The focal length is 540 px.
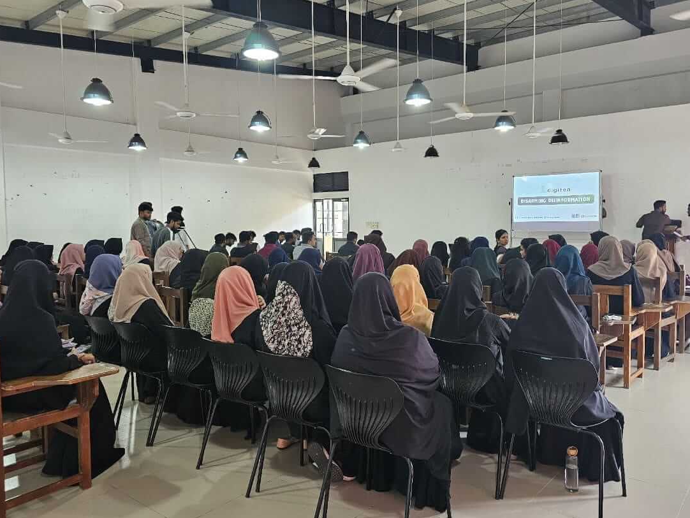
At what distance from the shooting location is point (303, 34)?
945cm

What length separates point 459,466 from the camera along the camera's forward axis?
10.4ft

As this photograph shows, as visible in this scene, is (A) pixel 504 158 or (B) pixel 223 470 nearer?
(B) pixel 223 470

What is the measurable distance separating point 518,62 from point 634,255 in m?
5.29

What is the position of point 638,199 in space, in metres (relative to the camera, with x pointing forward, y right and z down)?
(8.35, 4.58, -0.92)

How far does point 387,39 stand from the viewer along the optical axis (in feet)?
28.2

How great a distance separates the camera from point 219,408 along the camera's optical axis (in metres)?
3.74

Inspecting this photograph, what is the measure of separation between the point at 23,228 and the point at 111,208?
145cm

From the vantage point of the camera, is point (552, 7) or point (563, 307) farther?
point (552, 7)

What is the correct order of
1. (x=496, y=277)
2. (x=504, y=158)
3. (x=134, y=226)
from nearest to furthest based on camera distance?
1. (x=496, y=277)
2. (x=134, y=226)
3. (x=504, y=158)

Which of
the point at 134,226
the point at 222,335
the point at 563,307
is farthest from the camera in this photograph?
the point at 134,226

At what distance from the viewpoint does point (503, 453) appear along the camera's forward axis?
3.17 m

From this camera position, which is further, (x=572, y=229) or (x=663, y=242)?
(x=572, y=229)

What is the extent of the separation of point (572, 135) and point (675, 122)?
1.51 m

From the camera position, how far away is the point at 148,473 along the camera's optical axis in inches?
123

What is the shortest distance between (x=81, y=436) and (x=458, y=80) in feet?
32.4

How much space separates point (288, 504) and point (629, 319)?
3.27 m

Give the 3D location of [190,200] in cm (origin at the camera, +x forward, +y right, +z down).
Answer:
(1089, -310, -118)

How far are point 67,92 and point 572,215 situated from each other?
8918 mm

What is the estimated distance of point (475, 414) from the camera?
3.42 m

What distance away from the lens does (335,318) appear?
11.4 feet

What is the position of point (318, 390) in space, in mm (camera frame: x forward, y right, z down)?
(2622, -127, 631)

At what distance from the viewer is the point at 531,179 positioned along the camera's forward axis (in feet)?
30.9
